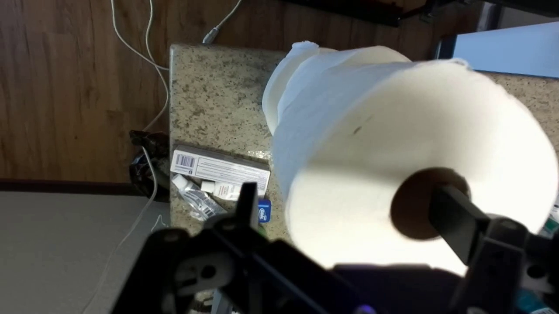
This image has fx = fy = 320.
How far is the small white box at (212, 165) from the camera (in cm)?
46.4
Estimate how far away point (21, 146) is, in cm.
126.4
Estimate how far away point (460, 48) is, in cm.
119.3
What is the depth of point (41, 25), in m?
1.158
